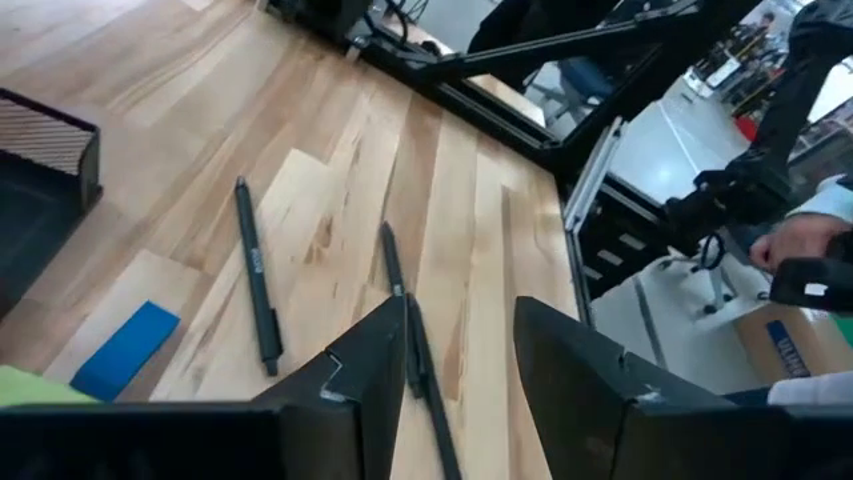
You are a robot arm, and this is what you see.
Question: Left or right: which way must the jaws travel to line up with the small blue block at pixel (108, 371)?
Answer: The lateral correction needed for the small blue block at pixel (108, 371) is to the left.

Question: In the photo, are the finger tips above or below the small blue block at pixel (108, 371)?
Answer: In the photo, the finger tips are above the small blue block at pixel (108, 371).

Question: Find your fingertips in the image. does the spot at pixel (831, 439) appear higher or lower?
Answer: In the image, the spot at pixel (831, 439) appears lower than the fingertips.

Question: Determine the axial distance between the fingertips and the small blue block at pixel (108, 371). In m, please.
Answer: Measured along the approach axis, the fingertips are short of the small blue block at pixel (108, 371) by 0.07m.

